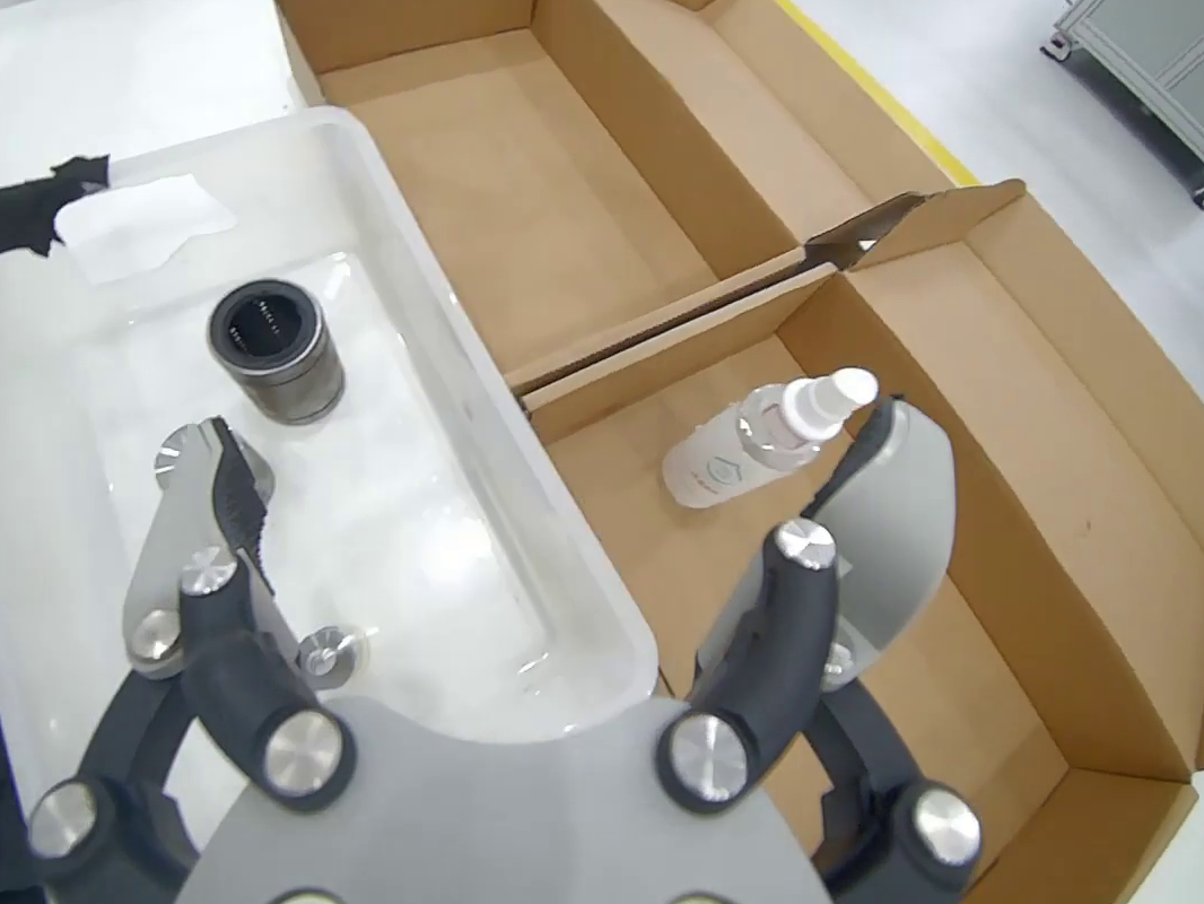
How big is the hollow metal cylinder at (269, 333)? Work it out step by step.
Physical size ~ 7.5 cm
Edges: (233, 292), (333, 406)
Size in pixels = sqrt((333 - 233)**2 + (406 - 292)**2) = 152 px
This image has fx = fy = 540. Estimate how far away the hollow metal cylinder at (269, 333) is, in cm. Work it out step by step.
Distance = focal length * physical size / size in pixels = 540 * 7.5 / 152 = 26.6 cm
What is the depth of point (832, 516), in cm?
8.5
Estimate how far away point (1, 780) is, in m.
0.450
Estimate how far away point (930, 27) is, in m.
1.765
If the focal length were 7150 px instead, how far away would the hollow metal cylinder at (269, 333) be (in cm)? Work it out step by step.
Distance = focal length * physical size / size in pixels = 7150 * 7.5 / 152 = 352.8 cm
